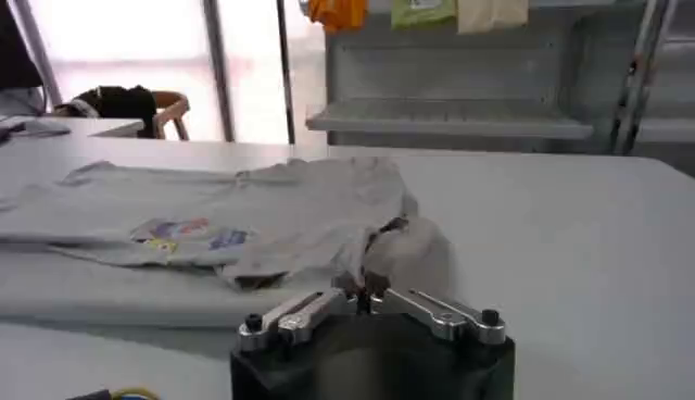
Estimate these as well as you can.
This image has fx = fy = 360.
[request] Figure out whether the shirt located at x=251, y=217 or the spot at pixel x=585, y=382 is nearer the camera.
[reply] spot at pixel x=585, y=382
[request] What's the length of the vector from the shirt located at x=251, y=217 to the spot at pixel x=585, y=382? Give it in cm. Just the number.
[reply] 34.7
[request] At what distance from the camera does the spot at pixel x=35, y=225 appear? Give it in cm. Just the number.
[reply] 41.7
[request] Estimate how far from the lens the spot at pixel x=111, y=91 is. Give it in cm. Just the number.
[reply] 182.4
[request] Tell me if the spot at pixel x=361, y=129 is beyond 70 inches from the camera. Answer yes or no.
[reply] No
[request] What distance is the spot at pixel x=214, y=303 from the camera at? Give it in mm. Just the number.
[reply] 271
